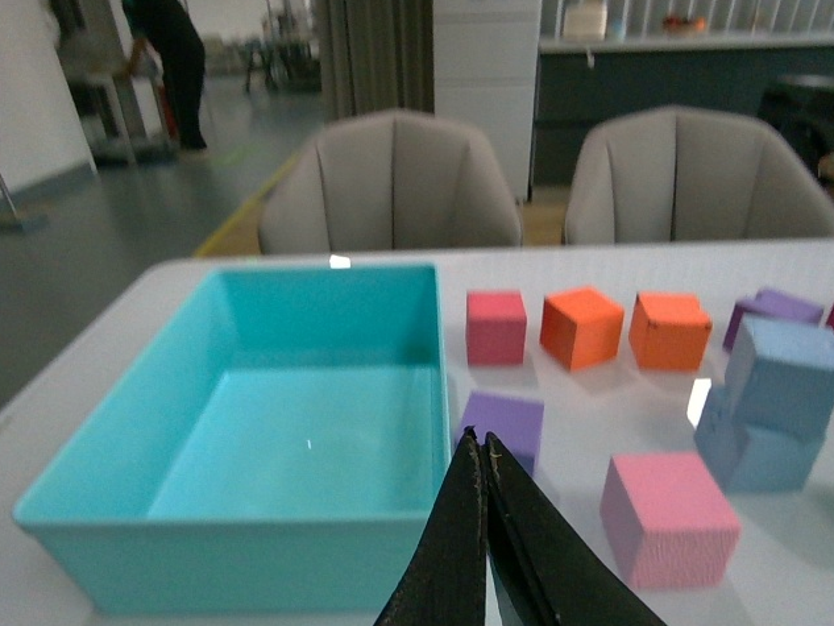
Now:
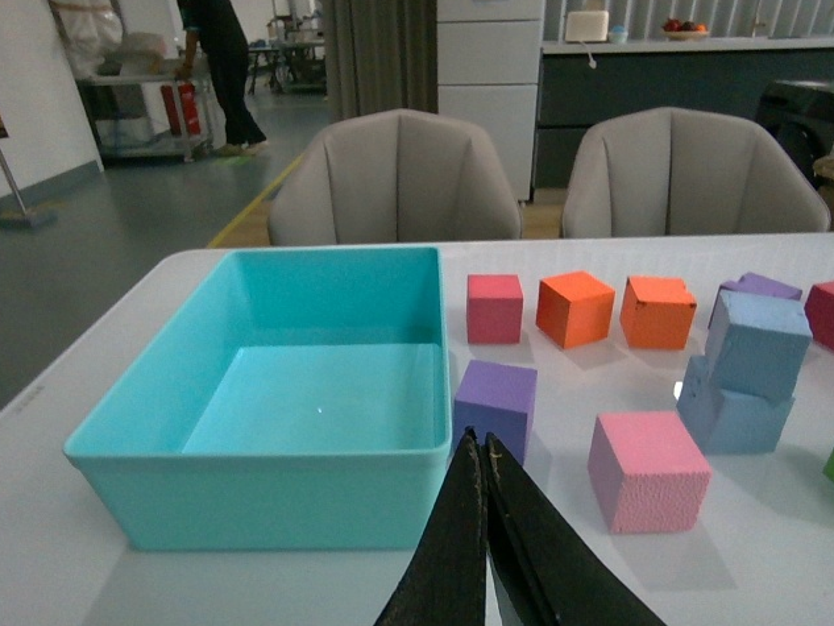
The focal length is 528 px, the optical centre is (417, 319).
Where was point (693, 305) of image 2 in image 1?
[709, 326]
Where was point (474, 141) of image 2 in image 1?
[473, 145]
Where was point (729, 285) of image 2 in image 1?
[747, 304]
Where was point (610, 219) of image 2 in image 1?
[614, 224]
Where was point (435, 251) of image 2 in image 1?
[432, 267]
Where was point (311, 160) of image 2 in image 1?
[303, 165]
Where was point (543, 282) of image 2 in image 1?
[548, 300]
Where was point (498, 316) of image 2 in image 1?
[500, 337]
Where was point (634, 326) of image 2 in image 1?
[645, 347]
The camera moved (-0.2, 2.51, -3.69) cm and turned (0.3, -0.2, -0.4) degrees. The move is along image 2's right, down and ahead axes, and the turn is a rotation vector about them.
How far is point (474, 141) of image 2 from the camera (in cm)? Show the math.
Same point in image 1: (473, 145)
Lens distortion: small
With the camera's turn undone = (473, 145) rotated by (-0.3, 0.2, 0.4) degrees = (476, 148)
Shift in y = 148 − 141 = 7 px, too small to triangulate
Depth ≈ 104.0 cm
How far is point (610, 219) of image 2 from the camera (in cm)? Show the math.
Same point in image 1: (614, 224)
Lens distortion: small
With the camera's turn undone = (614, 224) rotated by (-0.3, 0.2, 0.4) degrees = (617, 228)
Shift in y = 228 − 219 = 9 px, too small to triangulate
Depth ≈ 105.1 cm
